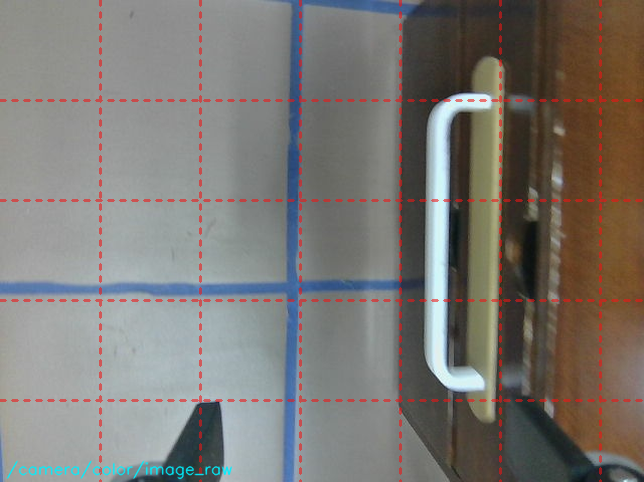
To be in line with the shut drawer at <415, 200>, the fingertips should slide 6.1 centimeters to the right.
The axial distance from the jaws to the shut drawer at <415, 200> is 22.8 centimeters.
